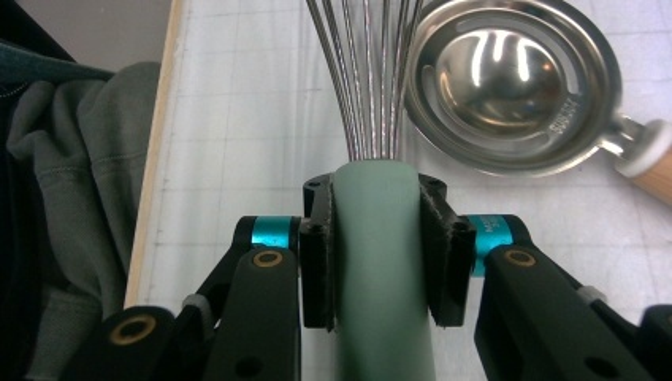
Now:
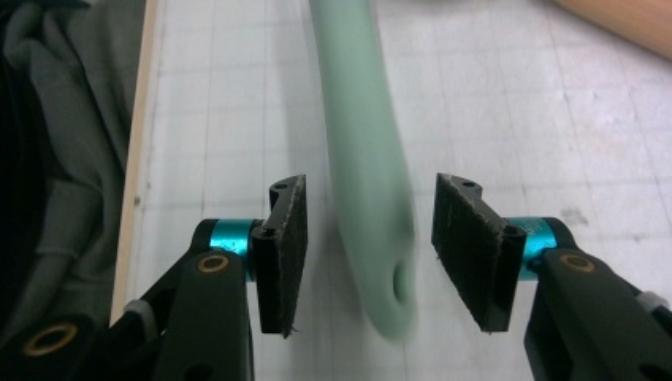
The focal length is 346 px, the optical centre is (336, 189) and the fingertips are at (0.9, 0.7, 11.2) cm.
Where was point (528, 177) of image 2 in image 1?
out of view
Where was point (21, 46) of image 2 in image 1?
[25, 140]
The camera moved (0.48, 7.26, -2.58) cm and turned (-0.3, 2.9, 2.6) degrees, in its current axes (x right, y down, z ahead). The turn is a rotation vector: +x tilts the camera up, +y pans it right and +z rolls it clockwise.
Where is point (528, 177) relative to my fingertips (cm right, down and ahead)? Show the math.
In image 1: out of view, so can't triangulate
Estimated depth ≈ 12.6 cm
Right of the camera = (x - centre x) * depth / focal length = (528 - 336) * 12.6 / 346 = 7.0 cm
Down from the camera = (y - centre y) * depth / focal length = (177 - 189) * 12.6 / 346 = -0.4 cm
Offset = (right, down, depth) - fingertips = (7.0, -0.4, 12.6) - (0.9, 0.7, 11.2) = (6.1, -1.1, 1.4) cm
Between the fingers? no
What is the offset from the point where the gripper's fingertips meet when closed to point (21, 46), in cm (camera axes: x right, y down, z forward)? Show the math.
In image 1: (25, 140)
Lens distortion: small
Corrected for the turn = (25, 140) rotated by (0.3, -2.9, -2.6) degrees = (-11, 151)
Disparity in y = 151 - 46 = 105 px
Pixels from centre = 151 - 189 = -38 px
Depth = (focal length * move down - pixels from centre * move ahead) / disparity = (346 * 7.26 - (-38) * (-2.58)) / 105 = (2511.96 - 98.04) / 105 = 2413.92 / 105 = 23.0 cm
Right of the camera ≈ -21.1 cm
Down from the camera ≈ -9.6 cm
Offset = (right, down, depth) - fingertips = (-21.1, -9.6, 23.0) - (0.9, 0.7, 11.2) = (-22.0, -10.3, 11.8) cm
Between the fingers? no
